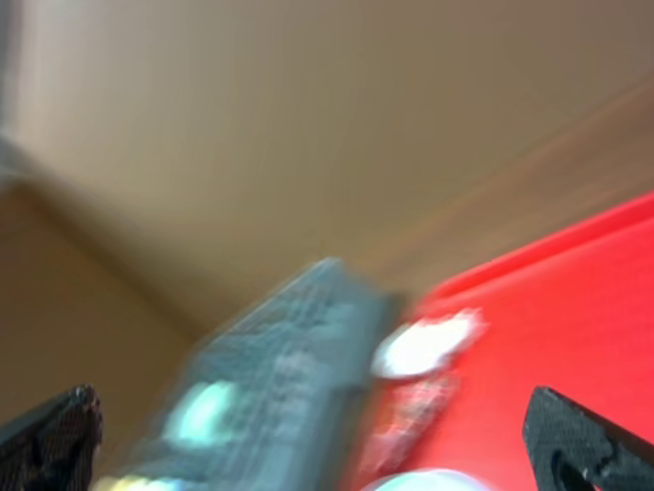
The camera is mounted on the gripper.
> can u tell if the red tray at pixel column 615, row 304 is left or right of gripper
Right.
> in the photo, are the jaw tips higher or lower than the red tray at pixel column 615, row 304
Lower.
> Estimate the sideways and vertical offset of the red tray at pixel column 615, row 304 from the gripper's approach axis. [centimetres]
20.8 cm to the right, 9.4 cm down.
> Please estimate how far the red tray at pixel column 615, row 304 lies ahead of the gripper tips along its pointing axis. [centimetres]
18.9 cm.
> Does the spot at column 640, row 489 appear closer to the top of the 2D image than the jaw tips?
No.
